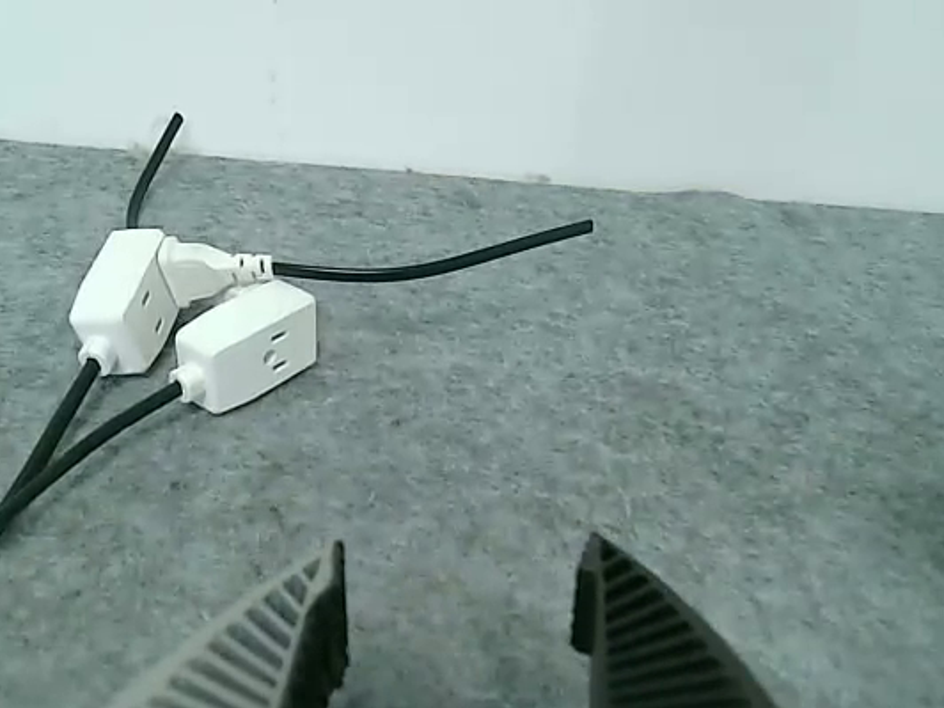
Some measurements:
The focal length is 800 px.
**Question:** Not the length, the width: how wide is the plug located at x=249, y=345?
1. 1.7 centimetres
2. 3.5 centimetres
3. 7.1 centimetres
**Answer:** 2

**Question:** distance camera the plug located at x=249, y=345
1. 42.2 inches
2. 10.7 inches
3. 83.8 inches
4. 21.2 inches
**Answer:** 2

